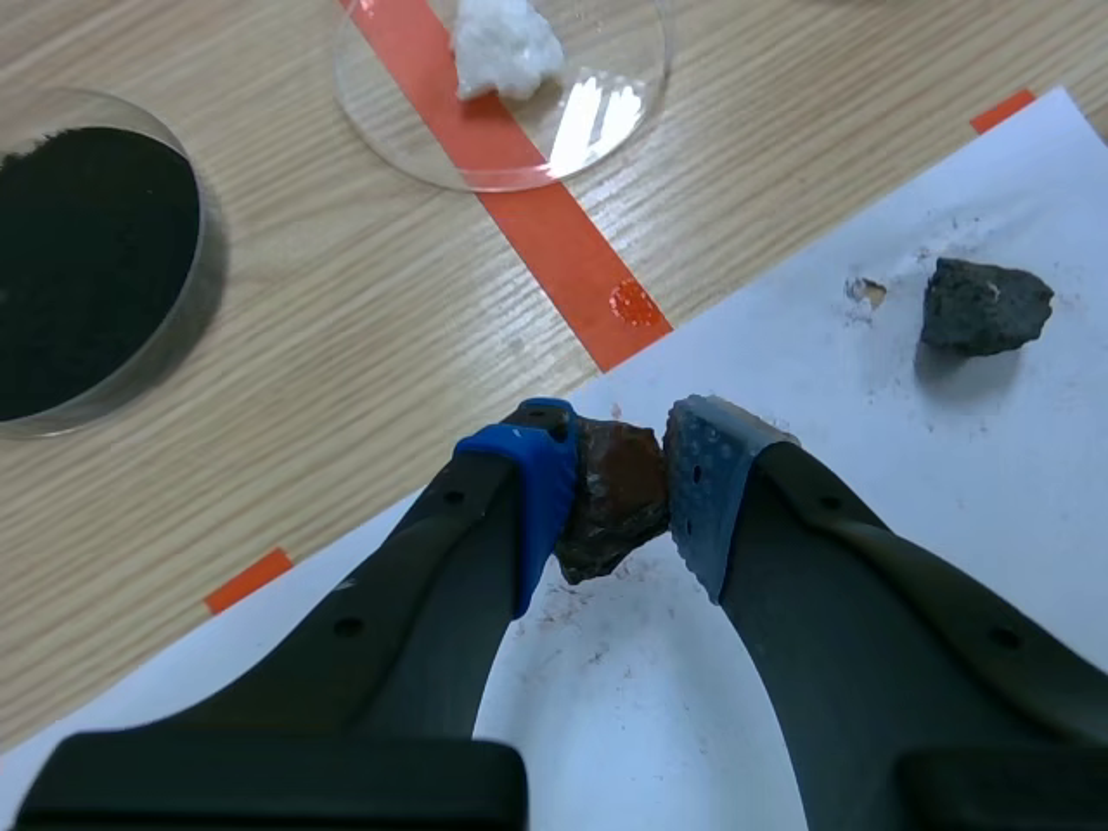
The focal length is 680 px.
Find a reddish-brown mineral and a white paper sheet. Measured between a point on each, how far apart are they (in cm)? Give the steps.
Reddish-brown mineral: at (617, 501), depth ~ 13.8 cm
White paper sheet: at (973, 502), depth ~ 14.6 cm
Difference in the image plane ~ 7.8 cm
Depth difference = 14.6 - 13.8 = 0.8 cm
Total distance = sqrt(difference in the image plane**2 + depth difference**2) = sqrt(7.8**2 + 0.8**2) = 7.8 cm
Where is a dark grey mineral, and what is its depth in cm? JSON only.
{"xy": [985, 303], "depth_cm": 13.9}
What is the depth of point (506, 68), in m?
0.167
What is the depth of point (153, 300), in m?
0.162
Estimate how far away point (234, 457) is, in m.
0.155
